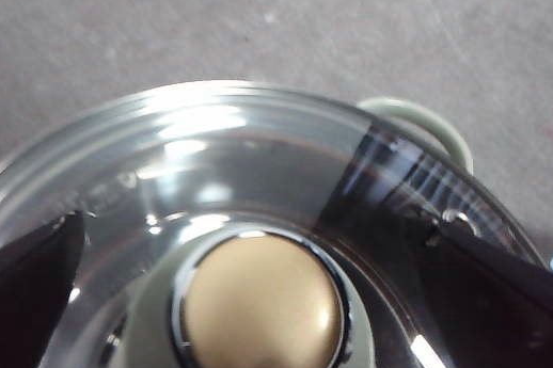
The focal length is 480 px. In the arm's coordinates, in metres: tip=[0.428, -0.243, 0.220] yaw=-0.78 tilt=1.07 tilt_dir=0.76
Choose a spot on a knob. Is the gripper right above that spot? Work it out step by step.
Knob: at (261, 308)
Spot straight below the gripper: (247, 253)
Gap right in the picture ≈ 0.003 m
Gap up in the picture ≈ -0.014 m
Picture right, in the arm's axes = (cos(yaw), sin(yaw)) = (cos(-0.78), sin(-0.78)) = (0.711, -0.703)
Picture up, in the arm's axes = (-sin(yaw), cos(yaw)) = (0.703, 0.711)
Move = gap right * picture right + gap up * picture up = 0.003 * (0.711, -0.703) + (-0.014) * (0.703, 0.711) = (-0.008, -0.012) m
New position = tip + move = (0.428, -0.243) + (-0.008, -0.012) = (0.420, -0.255) m
Distance to move = sqrt((-0.008)^2 + (-0.012)^2) = 0.014 m
Lined up (within 0.02 m)? 0.014 < 0.02, so yes
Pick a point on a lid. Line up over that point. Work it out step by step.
Lid: at (217, 137)
Spot straight below the gripper: (247, 253)
Gap right in the picture ≈ -0.011 m
Gap up in the picture ≈ 0.083 m
Picture right, in the arm's axes = (cos(yaw), sin(yaw)) = (cos(-0.78), sin(-0.78)) = (0.711, -0.703)
Picture up, in the arm's axes = (-sin(yaw), cos(yaw)) = (0.703, 0.711)
Move = gap right * picture right + gap up * picture up = -0.011 * (0.711, -0.703) + 0.083 * (0.703, 0.711) = (0.051, 0.067) m
New position = tip + move = (0.428, -0.243) + (0.051, 0.067) = (0.479, -0.176) m
Distance to move = sqrt(0.051^2 + 0.067^2) = 0.084 m
Lined up to begin with (within 0.02 m)? 0.084 >= 0.02, so no
